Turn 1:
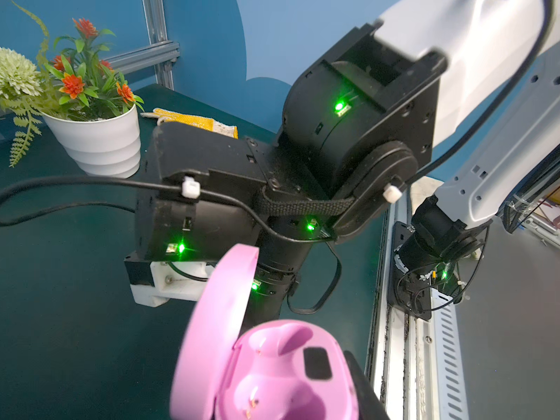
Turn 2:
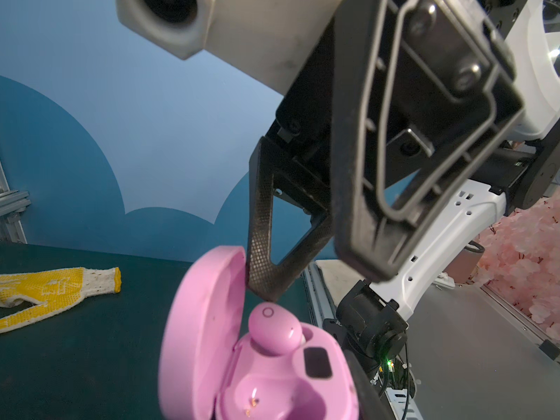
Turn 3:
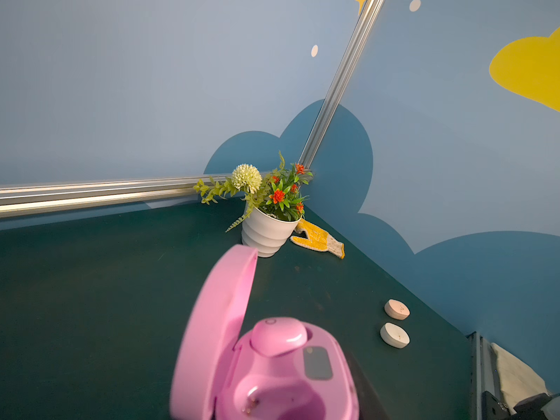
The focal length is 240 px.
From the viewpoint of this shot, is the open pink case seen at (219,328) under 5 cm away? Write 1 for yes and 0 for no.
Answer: 0
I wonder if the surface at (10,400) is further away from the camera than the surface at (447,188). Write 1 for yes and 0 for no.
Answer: 0
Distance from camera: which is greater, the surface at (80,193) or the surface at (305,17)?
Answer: the surface at (305,17)
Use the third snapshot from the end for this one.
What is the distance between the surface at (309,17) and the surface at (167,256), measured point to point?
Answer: 61.1 cm
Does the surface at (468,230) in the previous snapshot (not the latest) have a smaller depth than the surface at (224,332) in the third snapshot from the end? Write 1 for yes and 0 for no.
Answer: 0
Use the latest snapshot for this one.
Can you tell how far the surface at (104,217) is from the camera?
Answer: 46.3 cm
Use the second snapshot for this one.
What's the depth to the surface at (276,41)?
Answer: 10.7 cm
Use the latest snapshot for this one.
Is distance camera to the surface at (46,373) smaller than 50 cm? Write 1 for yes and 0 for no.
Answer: 1
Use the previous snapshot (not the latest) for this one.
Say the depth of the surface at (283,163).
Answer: 13.3 cm
